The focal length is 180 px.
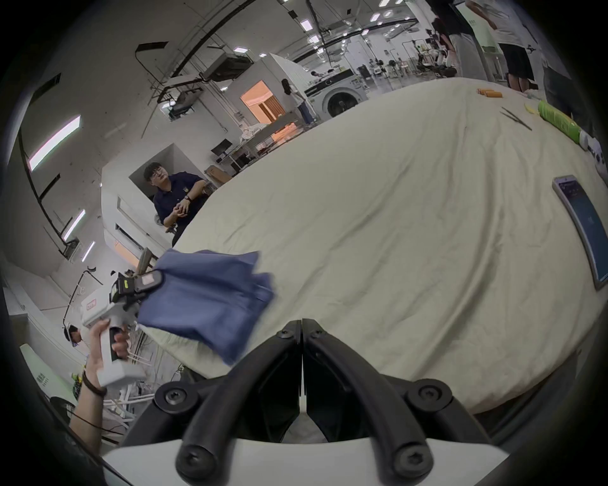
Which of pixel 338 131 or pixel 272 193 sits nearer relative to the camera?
pixel 272 193

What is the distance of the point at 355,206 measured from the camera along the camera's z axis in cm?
26.1

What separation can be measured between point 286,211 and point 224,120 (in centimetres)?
720.8

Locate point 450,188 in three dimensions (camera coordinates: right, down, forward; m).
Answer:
(0.188, -0.070, 0.175)

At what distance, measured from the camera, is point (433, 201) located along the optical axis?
18.2 centimetres

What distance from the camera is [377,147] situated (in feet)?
1.110

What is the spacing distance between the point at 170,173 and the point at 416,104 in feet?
23.062

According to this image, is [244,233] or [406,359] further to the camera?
[244,233]

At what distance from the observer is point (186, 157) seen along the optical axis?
4.436m

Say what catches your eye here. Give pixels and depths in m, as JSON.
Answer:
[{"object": "table", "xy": [377, 229], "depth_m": 0.210}]

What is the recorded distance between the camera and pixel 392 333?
13.1 centimetres

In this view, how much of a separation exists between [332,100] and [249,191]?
1732 millimetres

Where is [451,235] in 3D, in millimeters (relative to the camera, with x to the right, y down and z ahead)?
(152, -8, 146)

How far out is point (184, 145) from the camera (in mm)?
4350

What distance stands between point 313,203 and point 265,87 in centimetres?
743.9

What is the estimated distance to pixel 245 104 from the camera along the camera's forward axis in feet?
17.303

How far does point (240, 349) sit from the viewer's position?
20.5cm

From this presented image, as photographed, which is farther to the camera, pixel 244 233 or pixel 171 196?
pixel 171 196
